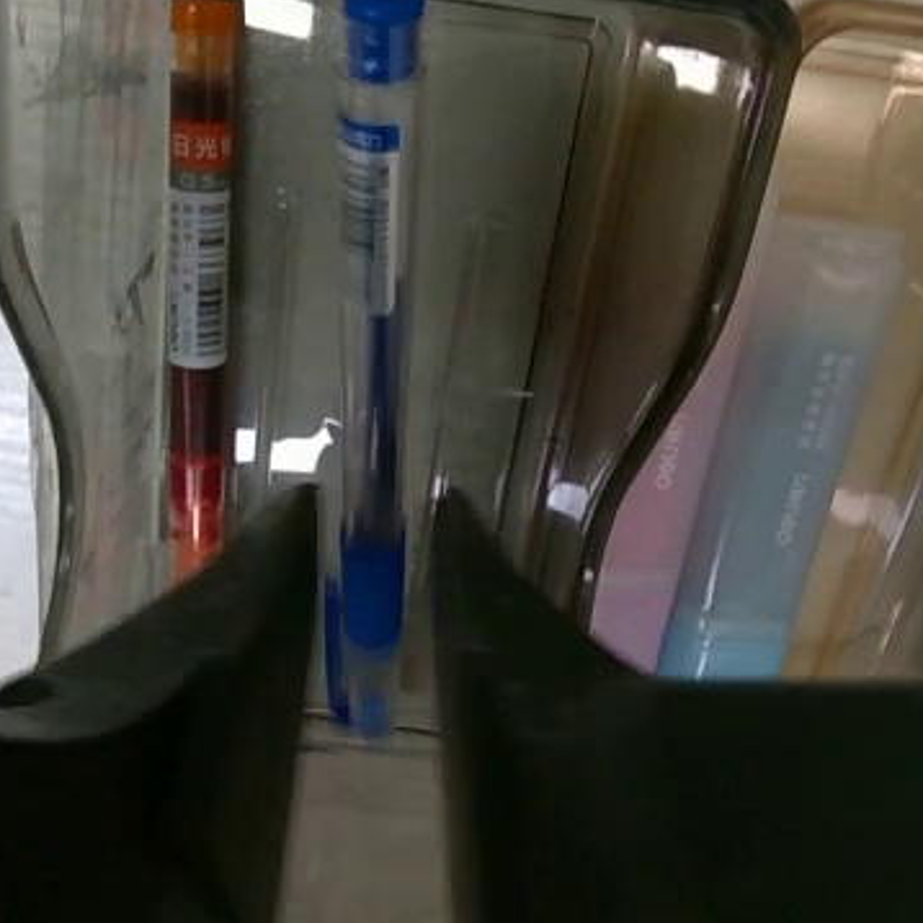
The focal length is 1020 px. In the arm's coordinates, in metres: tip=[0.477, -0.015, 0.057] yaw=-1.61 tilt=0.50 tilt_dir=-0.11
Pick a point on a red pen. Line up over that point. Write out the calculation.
Red pen: at (202, 19)
Spot straight below the gripper: (372, 509)
Offset right in the image ≈ -0.025 m
Offset up in the image ≈ 0.068 m
Image right, in the arm's axes = (cos(yaw), sin(yaw)) = (cos(-1.61), sin(-1.61)) = (-0.039, -0.999)
Image up, in the arm's axes = (-sin(yaw), cos(yaw)) = (0.999, -0.039)
Move = offset right · image right + offset up · image up = -0.025 · (-0.039, -0.999) + 0.068 · (0.999, -0.039) = (0.069, 0.022) m
New position = tip + move = (0.477, -0.015) + (0.069, 0.022) = (0.546, 0.007) m
Length of the move = √(0.069² + 0.022²) = 0.072 m
Lined up before moving (within 0.02 m)? 0.072 ≥ 0.02, so no
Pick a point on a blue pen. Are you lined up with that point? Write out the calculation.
Blue pen: at (385, 6)
Spot straight below the gripper: (372, 509)
Offset right in the image ≈ 0.002 m
Offset up in the image ≈ 0.070 m
Image right, in the arm's axes = (cos(yaw), sin(yaw)) = (cos(-1.61), sin(-1.61)) = (-0.039, -0.999)
Image up, in the arm's axes = (-sin(yaw), cos(yaw)) = (0.999, -0.039)
Move = offset right · image right + offset up · image up = 0.002 · (-0.039, -0.999) + 0.070 · (0.999, -0.039) = (0.070, -0.005) m
New position = tip + move = (0.477, -0.015) + (0.070, -0.005) = (0.547, -0.020) m
Length of the move = √(0.070² + (-0.005)²) = 0.070 m
Lined up (within 0.02 m)? 0.070 ≥ 0.02, so no
